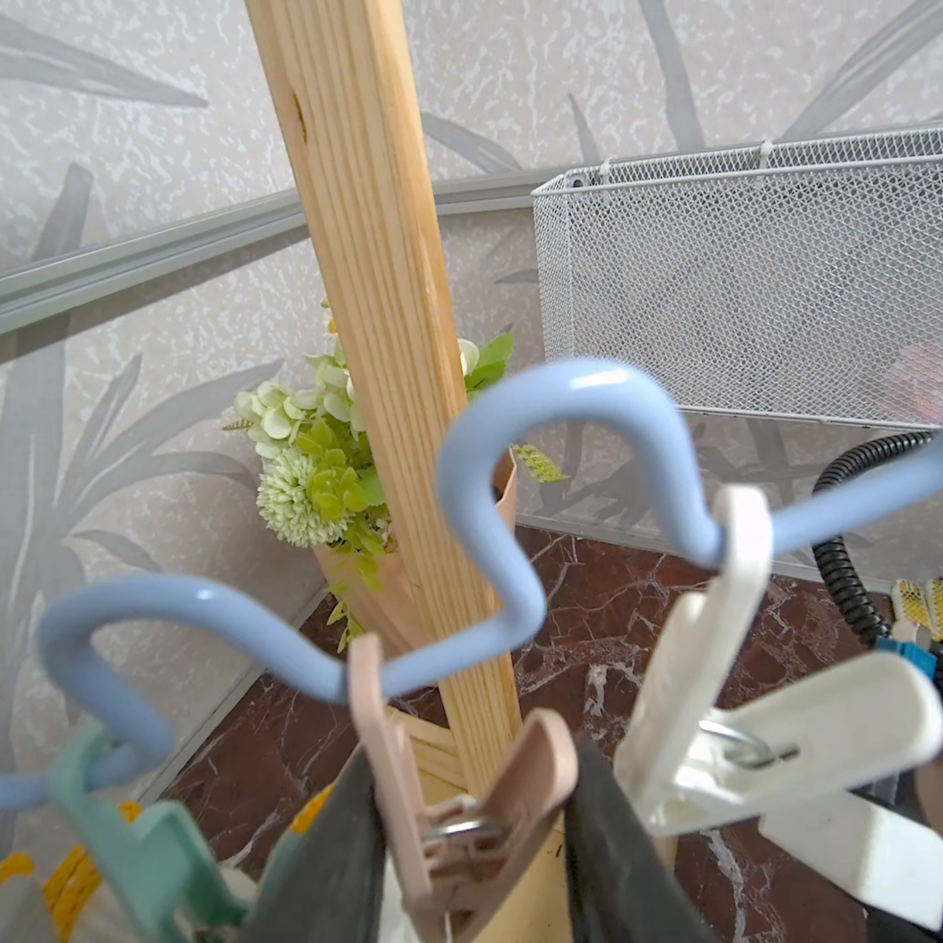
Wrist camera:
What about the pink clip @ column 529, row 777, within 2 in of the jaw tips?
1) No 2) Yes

2

